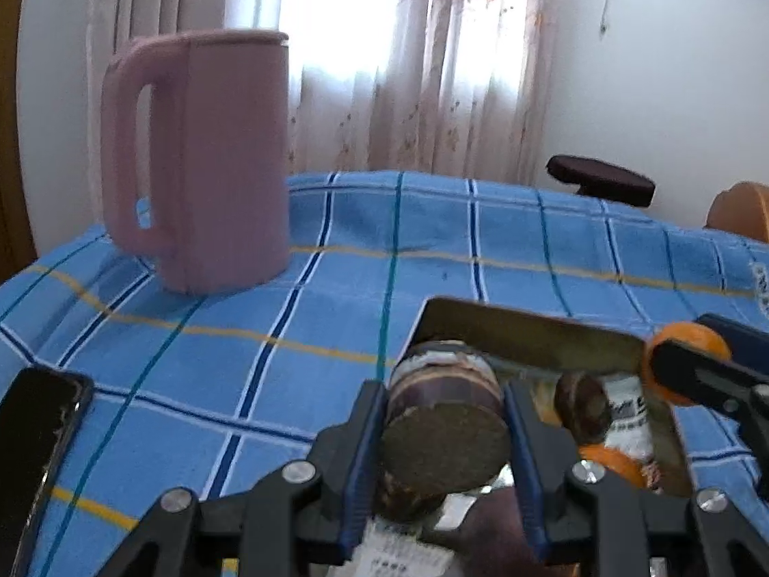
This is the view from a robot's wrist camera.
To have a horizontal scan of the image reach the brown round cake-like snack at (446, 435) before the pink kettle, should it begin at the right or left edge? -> right
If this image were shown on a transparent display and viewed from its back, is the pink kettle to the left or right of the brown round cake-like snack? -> right
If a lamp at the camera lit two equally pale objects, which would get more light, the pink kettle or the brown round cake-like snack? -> the brown round cake-like snack
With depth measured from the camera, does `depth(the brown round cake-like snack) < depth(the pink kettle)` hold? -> yes
